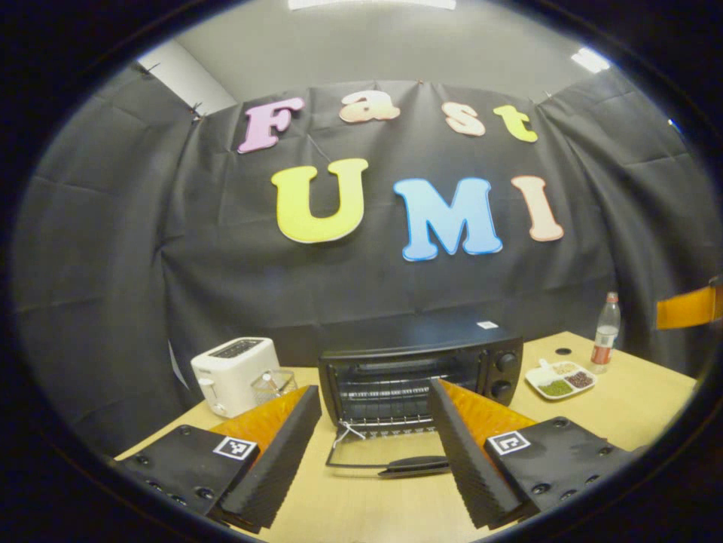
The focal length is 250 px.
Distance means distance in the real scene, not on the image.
Input: Distance from the spot at column 266, row 227 to the spot at column 358, row 194? Reply in plain English.
Output: They're about 13.1 in apart.
Input: depth of the spot at column 215, row 137
Reply in plain English.
Output: I'd say 32.1 in.
Input: What depth does the camera see the spot at column 525, row 148 at? Reply in plain English.
Output: Depth: 30.1 in.
Input: Estimate how far from the lens the spot at column 266, row 227 is. Reply in plain English.
Output: Roughly 29.8 in.
Input: From the spot at column 411, row 377, how far is the spot at column 483, row 324? Reply in plain English.
Output: Estimated: 8.5 in.
Input: is the spot at column 211, row 217 nearer to camera compared to the spot at column 483, row 324
True or false?
Output: false
